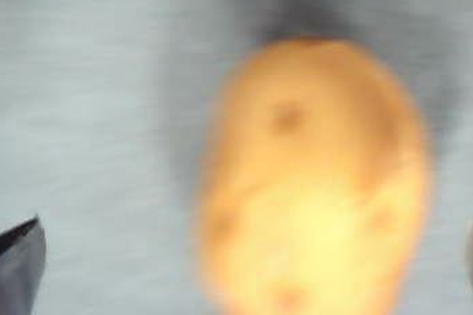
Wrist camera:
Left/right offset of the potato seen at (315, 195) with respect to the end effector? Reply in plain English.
The lateral offset of the potato seen at (315, 195) from the gripper fingertips is 0.5 in to the right.
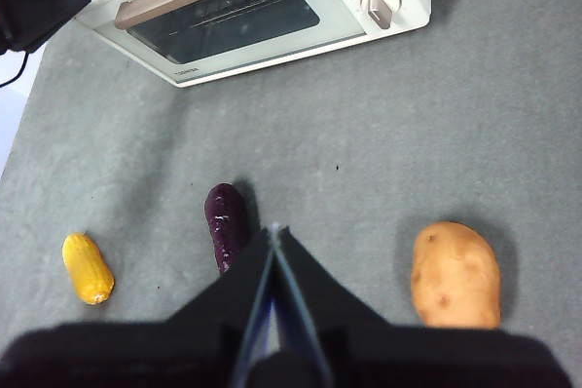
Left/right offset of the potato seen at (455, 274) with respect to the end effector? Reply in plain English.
The lateral offset of the potato seen at (455, 274) from the gripper fingertips is 5.1 in to the right.
